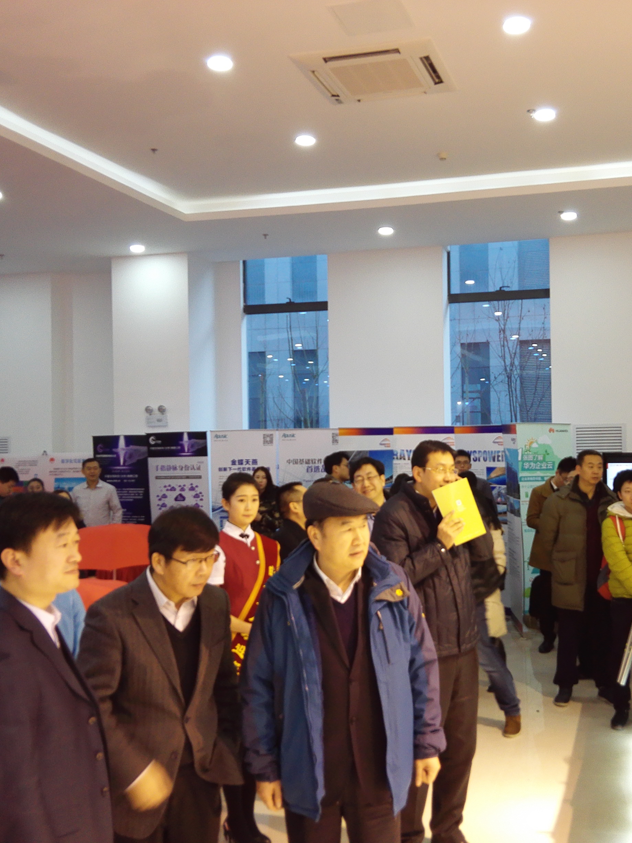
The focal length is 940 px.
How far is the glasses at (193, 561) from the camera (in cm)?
282.0
